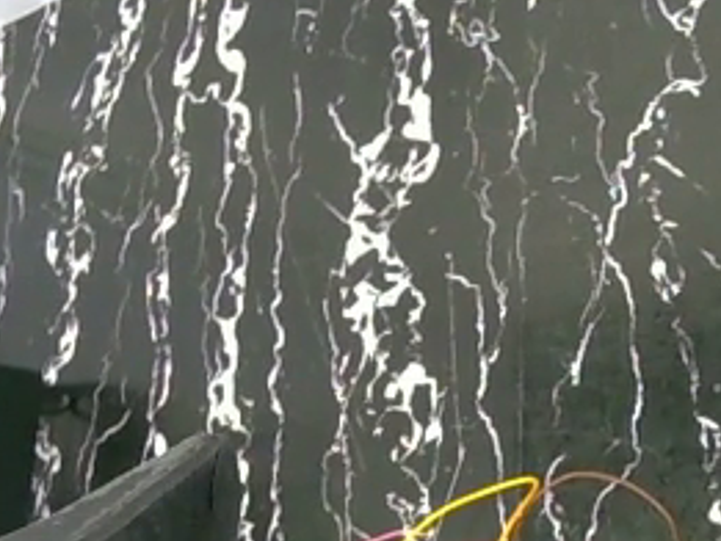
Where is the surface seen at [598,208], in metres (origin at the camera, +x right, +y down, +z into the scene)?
(0.104, -0.027, 0.466)

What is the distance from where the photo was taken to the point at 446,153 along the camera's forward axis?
53.7 cm

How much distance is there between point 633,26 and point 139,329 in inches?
13.61

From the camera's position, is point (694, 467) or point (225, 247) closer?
point (694, 467)

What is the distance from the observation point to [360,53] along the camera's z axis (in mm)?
596

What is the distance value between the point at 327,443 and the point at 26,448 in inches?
8.56

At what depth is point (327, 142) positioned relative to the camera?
1.961 feet

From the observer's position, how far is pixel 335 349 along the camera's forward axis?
21.80 inches

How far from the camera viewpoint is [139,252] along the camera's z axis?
27.06 inches

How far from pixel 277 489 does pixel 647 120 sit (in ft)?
0.852

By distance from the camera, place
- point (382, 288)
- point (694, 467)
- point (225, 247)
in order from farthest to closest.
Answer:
point (225, 247) → point (382, 288) → point (694, 467)

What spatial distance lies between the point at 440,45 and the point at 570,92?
0.300 feet

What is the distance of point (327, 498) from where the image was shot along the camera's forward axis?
0.533 meters

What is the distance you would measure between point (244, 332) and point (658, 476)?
0.264 m

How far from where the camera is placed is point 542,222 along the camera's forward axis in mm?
485

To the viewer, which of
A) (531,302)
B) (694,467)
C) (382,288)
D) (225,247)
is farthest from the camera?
(225,247)

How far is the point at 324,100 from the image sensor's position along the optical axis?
608mm

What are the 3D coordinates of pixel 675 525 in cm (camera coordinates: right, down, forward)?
(12.1, 9.9, 40.3)

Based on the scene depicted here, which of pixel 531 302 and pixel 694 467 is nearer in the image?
pixel 694 467

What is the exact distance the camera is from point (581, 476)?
43.8cm

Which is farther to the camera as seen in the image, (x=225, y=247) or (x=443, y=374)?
(x=225, y=247)

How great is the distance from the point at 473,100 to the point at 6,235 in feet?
1.313

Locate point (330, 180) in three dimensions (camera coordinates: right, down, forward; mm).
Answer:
(-14, -47, 588)
